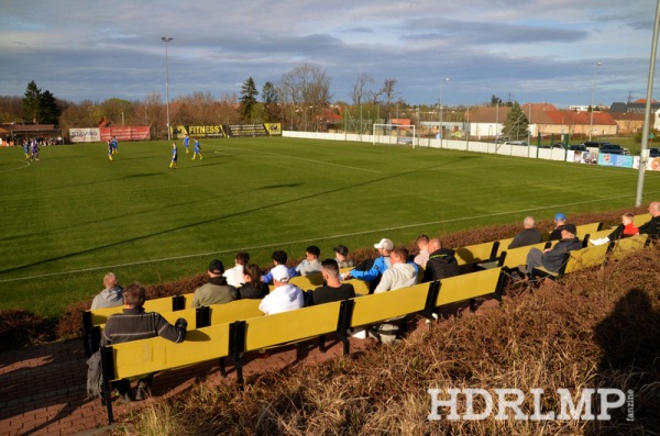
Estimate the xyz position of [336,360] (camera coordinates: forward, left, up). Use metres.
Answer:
(6.08, -0.07, -1.62)

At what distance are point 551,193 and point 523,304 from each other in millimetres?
20613

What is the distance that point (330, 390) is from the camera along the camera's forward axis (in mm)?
4785

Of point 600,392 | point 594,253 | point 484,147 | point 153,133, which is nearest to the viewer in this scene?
point 600,392

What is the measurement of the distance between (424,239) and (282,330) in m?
3.40

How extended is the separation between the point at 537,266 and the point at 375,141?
56.4m

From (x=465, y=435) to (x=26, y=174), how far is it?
34.5 meters

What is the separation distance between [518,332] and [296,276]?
13.9 ft

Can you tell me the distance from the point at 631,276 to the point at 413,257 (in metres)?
3.55

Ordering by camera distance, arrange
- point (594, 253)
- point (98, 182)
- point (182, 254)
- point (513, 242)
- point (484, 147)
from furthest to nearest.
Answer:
point (484, 147), point (98, 182), point (182, 254), point (513, 242), point (594, 253)

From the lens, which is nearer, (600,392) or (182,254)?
(600,392)

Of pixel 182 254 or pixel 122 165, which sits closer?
pixel 182 254

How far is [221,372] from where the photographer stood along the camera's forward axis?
6.29 m

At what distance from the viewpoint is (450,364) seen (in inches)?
205

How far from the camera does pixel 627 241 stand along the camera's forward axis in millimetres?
9203

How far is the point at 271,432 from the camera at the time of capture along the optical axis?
4.27m

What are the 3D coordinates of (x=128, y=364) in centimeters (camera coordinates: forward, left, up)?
(538, 202, -146)

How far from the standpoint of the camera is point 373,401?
15.7 feet

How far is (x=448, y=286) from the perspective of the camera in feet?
24.2

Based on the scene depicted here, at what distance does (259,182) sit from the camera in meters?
27.7

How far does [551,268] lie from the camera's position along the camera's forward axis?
8.52m

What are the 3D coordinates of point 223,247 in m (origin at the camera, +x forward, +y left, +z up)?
(14.76, 2.91, -0.81)

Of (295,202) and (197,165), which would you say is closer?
(295,202)
